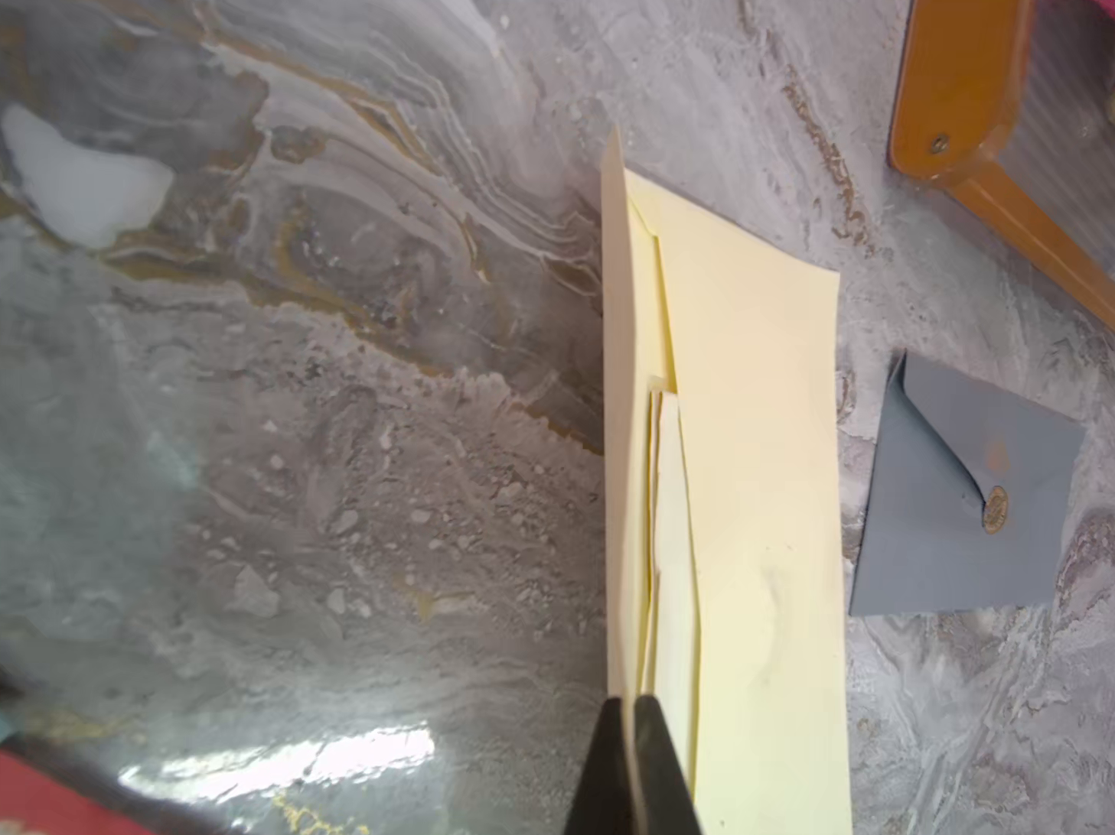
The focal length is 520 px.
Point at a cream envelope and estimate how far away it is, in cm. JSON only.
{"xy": [716, 313], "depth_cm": 16.2}
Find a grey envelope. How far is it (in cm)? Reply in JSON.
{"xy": [966, 441], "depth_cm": 26.1}
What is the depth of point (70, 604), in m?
0.092
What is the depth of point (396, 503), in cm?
12.0
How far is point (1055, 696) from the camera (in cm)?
36.7
